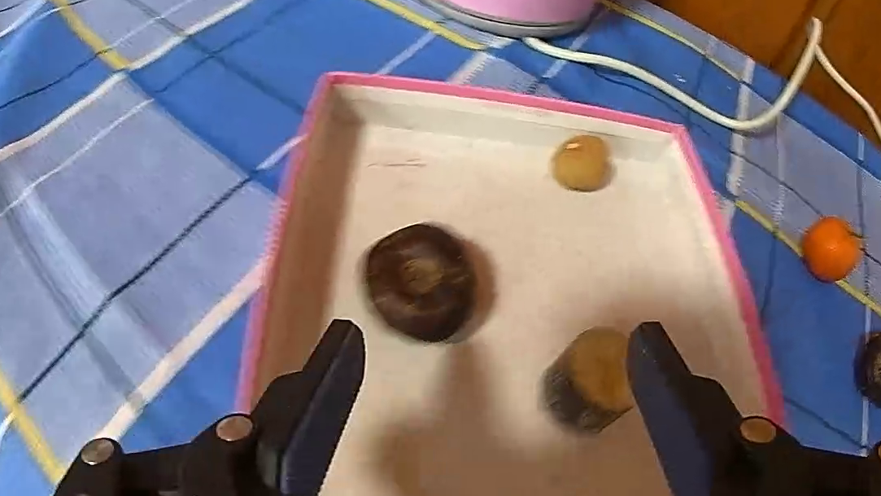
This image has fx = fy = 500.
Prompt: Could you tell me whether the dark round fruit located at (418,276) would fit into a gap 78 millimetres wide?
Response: yes

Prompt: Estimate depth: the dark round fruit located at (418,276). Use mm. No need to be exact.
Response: 173

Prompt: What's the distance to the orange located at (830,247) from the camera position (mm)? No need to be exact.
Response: 249

